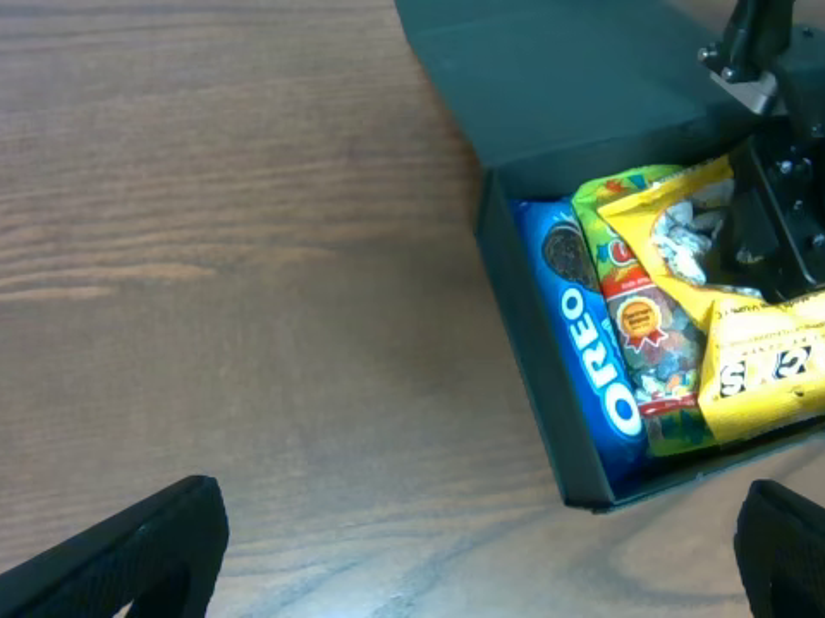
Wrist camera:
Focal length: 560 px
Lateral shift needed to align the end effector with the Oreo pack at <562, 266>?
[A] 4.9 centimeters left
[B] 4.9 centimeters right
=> B
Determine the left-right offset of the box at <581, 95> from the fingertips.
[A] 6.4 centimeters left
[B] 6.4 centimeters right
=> B
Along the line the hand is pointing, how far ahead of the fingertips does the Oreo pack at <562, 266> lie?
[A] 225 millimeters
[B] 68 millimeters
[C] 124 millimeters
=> A
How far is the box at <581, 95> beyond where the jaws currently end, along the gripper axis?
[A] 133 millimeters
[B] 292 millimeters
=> B
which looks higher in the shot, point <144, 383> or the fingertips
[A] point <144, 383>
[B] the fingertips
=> A
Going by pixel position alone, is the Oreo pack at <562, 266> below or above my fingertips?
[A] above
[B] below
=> A
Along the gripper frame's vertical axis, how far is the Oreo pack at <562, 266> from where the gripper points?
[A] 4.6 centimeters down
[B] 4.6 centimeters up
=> A
